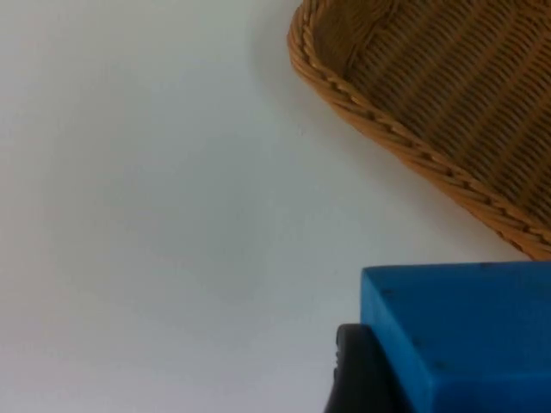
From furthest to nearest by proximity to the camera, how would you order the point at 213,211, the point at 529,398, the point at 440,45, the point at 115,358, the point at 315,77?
the point at 440,45 → the point at 213,211 → the point at 115,358 → the point at 315,77 → the point at 529,398

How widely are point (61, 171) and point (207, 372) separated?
153 mm

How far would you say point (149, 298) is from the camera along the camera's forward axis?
1.047 feet

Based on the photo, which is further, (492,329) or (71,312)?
(71,312)

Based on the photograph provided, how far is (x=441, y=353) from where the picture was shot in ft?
0.278

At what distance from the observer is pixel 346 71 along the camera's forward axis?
1.138 ft

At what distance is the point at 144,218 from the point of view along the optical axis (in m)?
0.329

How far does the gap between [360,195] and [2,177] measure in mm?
224

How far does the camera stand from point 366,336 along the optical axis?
105 millimetres

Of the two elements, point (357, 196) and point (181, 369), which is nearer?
point (181, 369)

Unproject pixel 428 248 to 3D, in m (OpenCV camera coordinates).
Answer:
(0.095, 0.021, 0.338)

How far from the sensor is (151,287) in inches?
12.62

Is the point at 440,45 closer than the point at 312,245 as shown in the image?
No

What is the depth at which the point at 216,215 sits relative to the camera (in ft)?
1.092

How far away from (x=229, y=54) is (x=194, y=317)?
0.175 meters

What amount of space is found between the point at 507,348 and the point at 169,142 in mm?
284

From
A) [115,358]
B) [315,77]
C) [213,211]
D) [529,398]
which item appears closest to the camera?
[529,398]

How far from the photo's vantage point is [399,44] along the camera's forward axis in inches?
13.96

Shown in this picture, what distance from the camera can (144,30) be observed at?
0.355 metres

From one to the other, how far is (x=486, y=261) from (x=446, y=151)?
75 mm

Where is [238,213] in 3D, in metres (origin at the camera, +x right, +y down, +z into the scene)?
(-0.025, -0.001, 0.334)

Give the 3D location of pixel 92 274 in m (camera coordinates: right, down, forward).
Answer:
(-0.112, 0.035, 0.320)
